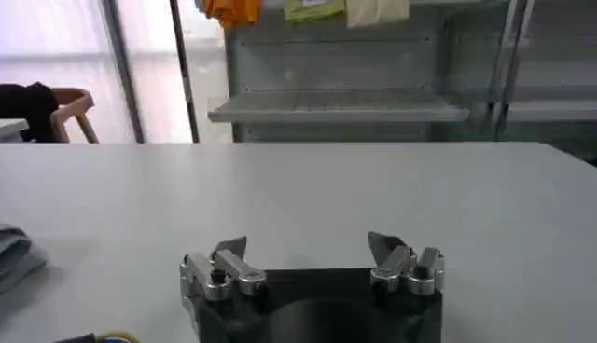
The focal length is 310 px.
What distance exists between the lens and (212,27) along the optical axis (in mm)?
1443

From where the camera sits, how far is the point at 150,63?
1.67 meters

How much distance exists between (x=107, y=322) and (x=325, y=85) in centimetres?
130.5

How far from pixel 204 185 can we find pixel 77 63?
73.64 inches

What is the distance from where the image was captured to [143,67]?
1683 mm

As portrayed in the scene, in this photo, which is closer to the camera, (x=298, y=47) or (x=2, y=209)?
(x=2, y=209)

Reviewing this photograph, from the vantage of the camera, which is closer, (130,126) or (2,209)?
(2,209)

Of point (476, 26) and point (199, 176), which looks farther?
point (476, 26)

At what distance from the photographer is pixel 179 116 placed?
5.796 feet

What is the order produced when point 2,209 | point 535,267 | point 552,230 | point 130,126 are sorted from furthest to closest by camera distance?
point 130,126
point 2,209
point 552,230
point 535,267

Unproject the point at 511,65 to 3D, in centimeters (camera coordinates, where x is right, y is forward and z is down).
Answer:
(59.3, 86.5, -31.6)

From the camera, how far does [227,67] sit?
1.38 meters

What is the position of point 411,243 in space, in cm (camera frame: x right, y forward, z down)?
(10.3, 29.0, 6.2)

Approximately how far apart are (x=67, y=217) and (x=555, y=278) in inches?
18.88

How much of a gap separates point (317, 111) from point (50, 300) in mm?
927

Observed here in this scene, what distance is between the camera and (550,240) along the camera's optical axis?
28.6 cm

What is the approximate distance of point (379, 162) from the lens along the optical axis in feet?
1.56

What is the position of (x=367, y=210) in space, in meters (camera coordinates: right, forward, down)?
(0.073, 0.348, 0.037)

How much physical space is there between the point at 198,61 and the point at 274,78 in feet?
1.46

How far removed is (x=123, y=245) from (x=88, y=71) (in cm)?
191.7

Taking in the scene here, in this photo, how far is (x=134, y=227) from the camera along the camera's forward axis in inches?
12.79

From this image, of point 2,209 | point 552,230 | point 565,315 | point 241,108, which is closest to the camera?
point 565,315

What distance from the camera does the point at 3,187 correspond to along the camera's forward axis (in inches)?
16.72
